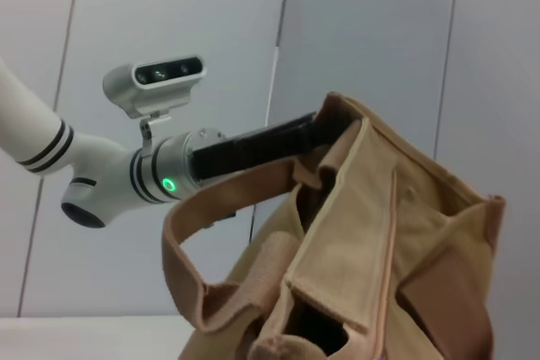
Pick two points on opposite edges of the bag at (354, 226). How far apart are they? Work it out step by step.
True size ~ 19.5 cm
Endpoints: (164, 226), (499, 226)
Size in the image = 499 - 164 = 335 px
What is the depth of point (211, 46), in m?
1.046
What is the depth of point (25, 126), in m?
0.511
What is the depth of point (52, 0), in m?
0.889
